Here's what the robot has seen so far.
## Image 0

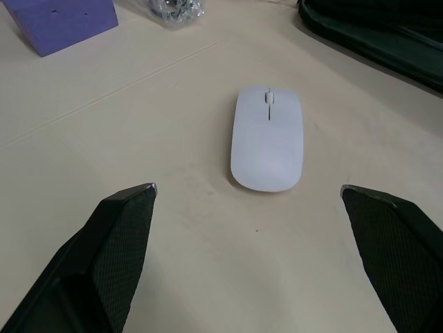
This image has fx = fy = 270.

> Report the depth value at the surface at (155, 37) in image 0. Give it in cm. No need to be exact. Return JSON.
{"answer_cm": 34}
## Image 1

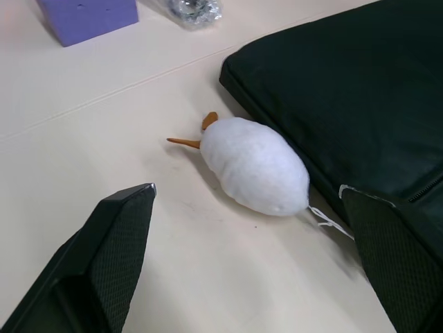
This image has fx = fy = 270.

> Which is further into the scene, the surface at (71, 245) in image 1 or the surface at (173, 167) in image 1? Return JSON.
{"answer": "surface at (173, 167) in image 1"}
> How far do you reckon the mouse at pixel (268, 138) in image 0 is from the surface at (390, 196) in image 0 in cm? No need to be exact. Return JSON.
{"answer_cm": 15}
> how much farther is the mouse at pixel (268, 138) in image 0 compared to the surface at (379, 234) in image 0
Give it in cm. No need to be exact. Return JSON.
{"answer_cm": 15}
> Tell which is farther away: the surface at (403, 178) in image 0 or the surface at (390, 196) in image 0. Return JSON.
{"answer": "surface at (403, 178) in image 0"}
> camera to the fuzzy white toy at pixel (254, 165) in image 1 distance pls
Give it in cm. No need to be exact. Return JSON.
{"answer_cm": 19}
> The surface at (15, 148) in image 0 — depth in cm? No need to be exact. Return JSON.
{"answer_cm": 24}
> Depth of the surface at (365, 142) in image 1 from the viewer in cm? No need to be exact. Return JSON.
{"answer_cm": 20}
